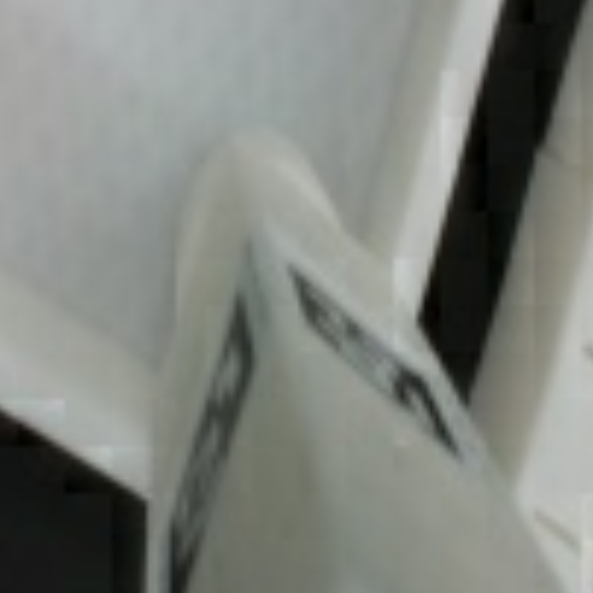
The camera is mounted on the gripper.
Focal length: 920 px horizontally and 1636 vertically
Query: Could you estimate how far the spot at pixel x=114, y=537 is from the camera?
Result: 0.198 metres
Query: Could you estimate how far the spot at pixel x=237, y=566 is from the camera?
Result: 0.079 metres
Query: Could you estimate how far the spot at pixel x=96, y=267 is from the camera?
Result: 0.188 metres
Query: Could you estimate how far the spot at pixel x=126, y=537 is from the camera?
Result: 0.199 metres
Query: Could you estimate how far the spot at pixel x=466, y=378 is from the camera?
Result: 0.204 metres
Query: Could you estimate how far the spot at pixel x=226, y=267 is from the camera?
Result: 0.129 metres
